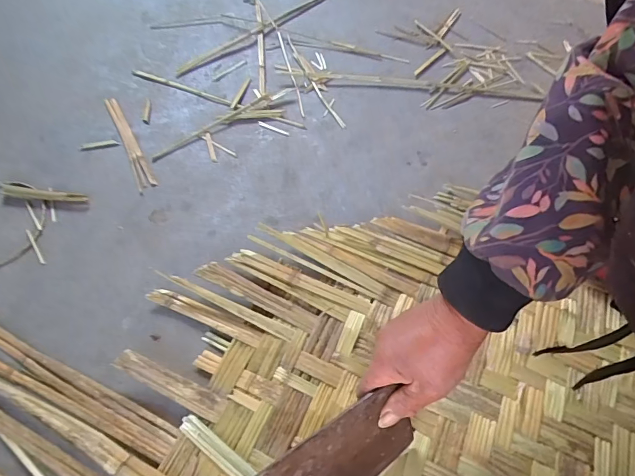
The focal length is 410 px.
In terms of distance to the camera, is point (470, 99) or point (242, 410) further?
point (470, 99)

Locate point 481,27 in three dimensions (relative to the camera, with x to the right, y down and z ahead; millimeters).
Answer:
(337, -432, 837)

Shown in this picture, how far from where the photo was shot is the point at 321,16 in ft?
2.857

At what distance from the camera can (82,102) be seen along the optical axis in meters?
0.756

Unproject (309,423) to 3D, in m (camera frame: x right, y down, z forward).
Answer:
(-0.008, 0.187, 0.418)

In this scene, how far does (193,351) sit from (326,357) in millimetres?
152

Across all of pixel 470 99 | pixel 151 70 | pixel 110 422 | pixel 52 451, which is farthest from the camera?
pixel 151 70

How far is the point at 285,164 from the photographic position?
2.122 feet

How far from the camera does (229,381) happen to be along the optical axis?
446 mm

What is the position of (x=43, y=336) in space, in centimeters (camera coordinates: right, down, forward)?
(-31.8, 11.5, 48.9)

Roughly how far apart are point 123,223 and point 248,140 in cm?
23.4

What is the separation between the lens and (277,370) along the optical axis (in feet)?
1.473

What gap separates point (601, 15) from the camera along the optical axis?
0.817 m

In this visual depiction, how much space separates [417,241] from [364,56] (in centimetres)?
45.6

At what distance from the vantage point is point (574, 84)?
25.7 centimetres

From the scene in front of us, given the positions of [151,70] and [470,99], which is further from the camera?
[151,70]

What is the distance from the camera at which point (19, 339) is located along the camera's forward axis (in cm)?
48.5

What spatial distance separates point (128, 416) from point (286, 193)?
0.342 m

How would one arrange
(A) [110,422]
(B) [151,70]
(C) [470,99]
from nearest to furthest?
(A) [110,422]
(C) [470,99]
(B) [151,70]

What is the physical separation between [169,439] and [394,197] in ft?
1.344

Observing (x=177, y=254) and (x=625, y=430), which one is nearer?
(x=625, y=430)

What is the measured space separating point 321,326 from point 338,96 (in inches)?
17.39

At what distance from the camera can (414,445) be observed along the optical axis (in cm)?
40.7
